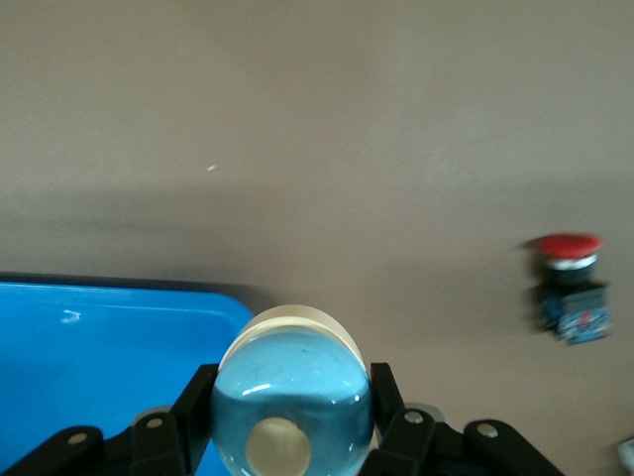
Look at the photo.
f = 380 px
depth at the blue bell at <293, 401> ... 12.1 cm
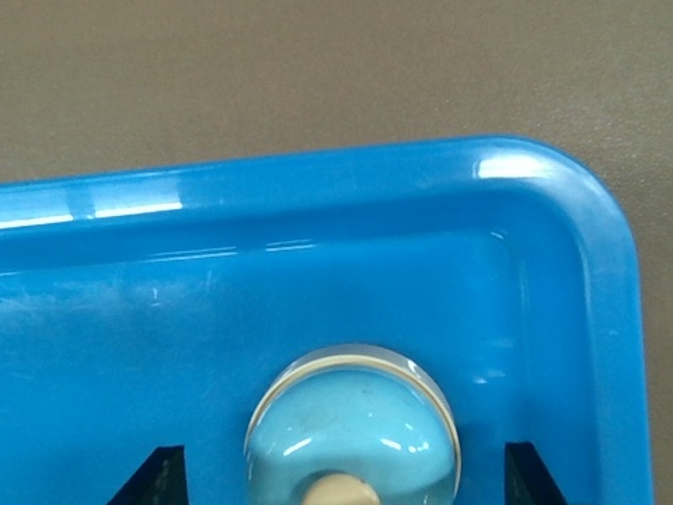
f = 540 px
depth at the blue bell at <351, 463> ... 13.3 cm
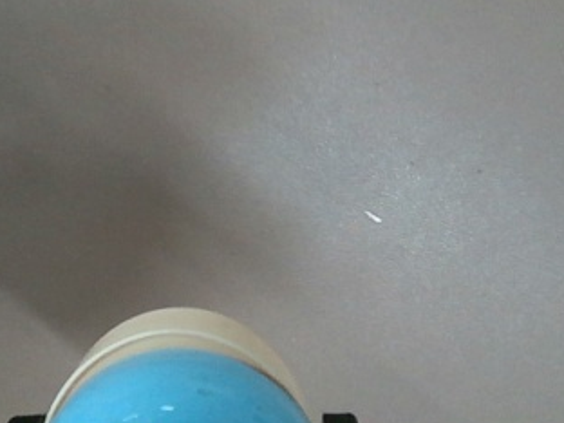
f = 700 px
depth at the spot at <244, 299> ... 25.3 cm
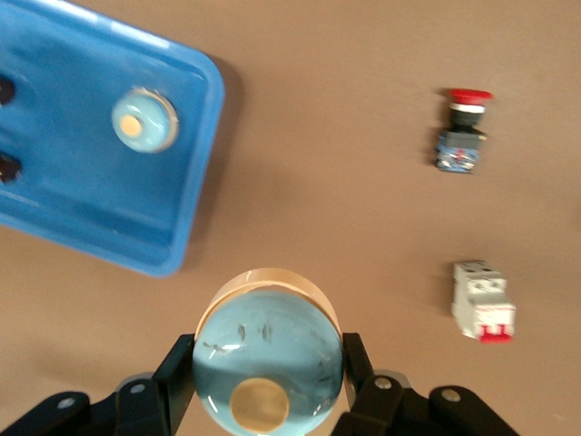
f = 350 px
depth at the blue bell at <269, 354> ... 11.9 cm
